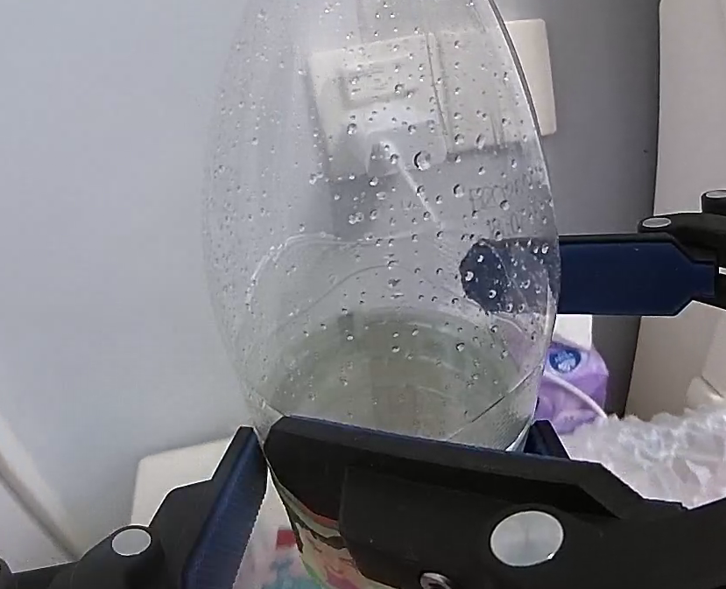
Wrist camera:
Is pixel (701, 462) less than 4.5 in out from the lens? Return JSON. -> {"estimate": false}
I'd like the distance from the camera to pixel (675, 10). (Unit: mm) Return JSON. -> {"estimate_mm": 292}
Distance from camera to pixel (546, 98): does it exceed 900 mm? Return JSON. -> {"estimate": false}
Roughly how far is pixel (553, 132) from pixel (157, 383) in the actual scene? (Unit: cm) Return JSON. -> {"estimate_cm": 35.0}
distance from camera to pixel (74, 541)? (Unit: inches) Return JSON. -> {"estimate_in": 15.3}
